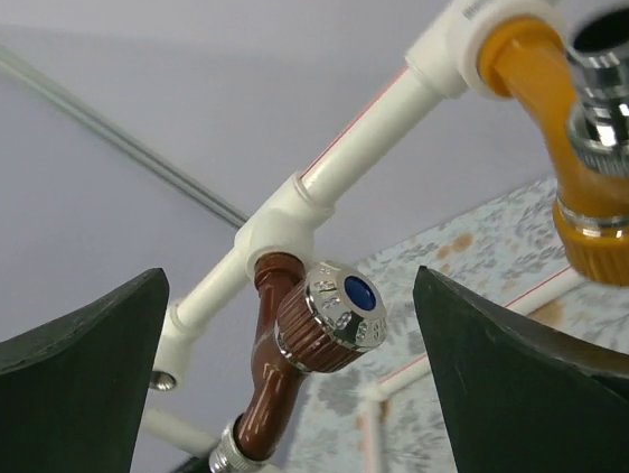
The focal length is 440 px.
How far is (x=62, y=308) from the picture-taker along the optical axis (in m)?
0.71

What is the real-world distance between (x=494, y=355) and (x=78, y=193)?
0.85m

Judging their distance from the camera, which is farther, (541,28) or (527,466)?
(541,28)

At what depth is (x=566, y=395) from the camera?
71 millimetres

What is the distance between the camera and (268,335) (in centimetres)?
18.3

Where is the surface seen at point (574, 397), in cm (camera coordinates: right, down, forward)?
(4.0, 2.5, 6.9)

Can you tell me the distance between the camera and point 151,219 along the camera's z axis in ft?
2.82

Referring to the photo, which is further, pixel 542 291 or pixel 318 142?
pixel 318 142

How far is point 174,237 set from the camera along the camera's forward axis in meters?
0.88

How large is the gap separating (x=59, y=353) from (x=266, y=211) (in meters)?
0.18

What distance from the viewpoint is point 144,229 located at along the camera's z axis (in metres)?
0.84

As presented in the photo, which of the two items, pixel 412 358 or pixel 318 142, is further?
pixel 318 142

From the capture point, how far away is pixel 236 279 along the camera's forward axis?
0.29 m

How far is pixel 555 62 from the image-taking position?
14.1cm

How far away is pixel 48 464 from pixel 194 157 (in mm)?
834

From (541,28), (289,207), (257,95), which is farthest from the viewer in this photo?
(257,95)

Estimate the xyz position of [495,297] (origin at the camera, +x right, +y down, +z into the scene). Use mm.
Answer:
(250, 84, 618)

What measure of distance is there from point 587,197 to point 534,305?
18.72 inches

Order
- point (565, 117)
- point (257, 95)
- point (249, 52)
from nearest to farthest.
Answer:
point (565, 117), point (249, 52), point (257, 95)

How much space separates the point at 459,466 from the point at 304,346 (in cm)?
6.4

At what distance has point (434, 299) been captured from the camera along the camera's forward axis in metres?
0.13

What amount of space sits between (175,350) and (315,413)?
54.7 cm

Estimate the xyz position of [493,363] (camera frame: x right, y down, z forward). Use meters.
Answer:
(0.038, 0.027, 0.096)
